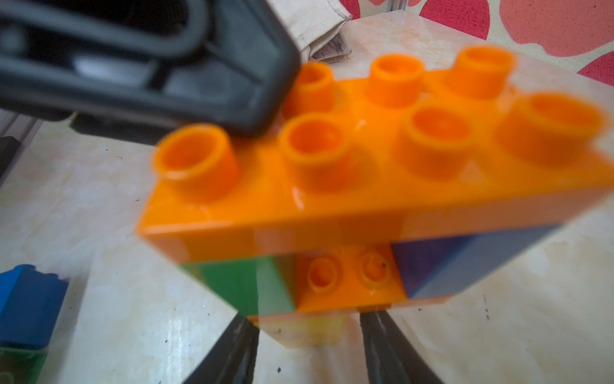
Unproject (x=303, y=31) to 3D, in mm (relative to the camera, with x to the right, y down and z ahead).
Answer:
(-8, -210, 314)

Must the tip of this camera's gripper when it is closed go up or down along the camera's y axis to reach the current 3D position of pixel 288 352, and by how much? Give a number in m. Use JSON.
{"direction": "down", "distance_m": 0.042}

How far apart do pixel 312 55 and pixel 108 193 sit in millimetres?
313

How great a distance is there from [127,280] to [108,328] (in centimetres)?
2.8

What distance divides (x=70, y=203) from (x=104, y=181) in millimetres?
30

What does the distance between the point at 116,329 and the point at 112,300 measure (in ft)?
0.07

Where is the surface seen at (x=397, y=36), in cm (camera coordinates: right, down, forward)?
(17.6, -27.2, 42.2)

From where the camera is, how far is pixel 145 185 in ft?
0.70

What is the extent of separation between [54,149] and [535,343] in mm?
467

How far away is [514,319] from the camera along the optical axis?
132mm

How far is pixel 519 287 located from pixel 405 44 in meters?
0.40

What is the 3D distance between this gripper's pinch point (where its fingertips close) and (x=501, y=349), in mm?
121

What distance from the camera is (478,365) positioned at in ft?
0.39

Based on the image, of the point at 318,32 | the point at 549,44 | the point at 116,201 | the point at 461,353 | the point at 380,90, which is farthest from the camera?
the point at 549,44

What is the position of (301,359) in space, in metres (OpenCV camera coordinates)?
(-0.004, 0.095, 0.125)

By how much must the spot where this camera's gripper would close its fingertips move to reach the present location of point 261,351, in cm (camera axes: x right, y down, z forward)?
(-2.9, 4.2, 3.3)

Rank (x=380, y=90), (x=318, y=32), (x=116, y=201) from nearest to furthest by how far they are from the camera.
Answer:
(x=380, y=90), (x=116, y=201), (x=318, y=32)

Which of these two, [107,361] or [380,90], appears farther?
[107,361]

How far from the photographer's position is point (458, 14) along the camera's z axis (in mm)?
444

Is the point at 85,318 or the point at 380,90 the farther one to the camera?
the point at 85,318

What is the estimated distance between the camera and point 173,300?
0.15 meters

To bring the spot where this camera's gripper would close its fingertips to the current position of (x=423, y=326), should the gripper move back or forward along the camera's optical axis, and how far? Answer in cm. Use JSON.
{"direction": "forward", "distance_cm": 3.7}

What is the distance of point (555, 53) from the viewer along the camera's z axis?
1.100 feet

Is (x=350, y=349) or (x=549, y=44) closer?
(x=350, y=349)

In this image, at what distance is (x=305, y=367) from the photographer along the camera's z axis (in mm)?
123

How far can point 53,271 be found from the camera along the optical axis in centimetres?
16.3

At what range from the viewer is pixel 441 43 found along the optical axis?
0.39 meters
